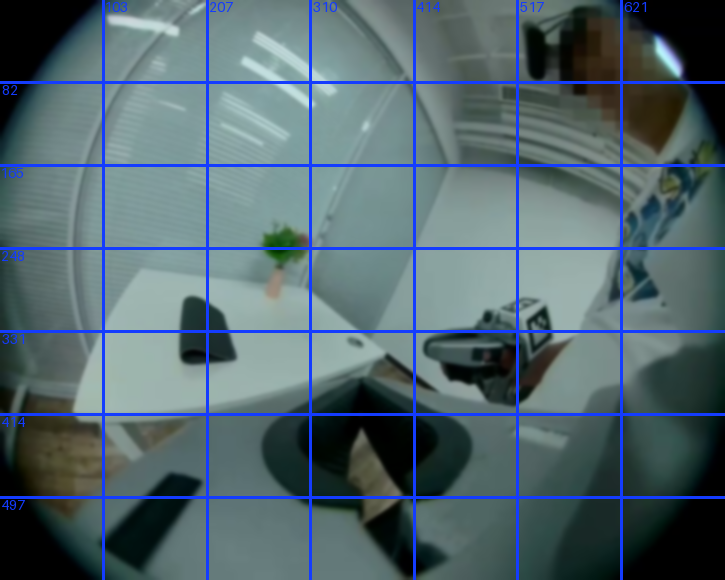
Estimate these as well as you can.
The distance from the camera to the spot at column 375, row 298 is 1.72 m.
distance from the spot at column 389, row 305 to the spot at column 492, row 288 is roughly 1.15 m
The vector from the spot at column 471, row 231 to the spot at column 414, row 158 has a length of 0.99 m.
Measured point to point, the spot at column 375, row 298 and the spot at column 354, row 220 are 0.86 m apart.
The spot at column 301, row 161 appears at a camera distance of 0.69 m.
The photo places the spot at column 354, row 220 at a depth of 1.10 m.
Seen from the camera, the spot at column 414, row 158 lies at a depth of 1.24 m.
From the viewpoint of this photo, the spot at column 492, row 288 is 1.51 m away.
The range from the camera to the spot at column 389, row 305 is 2.02 m.
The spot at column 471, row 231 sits 1.64 m from the camera.
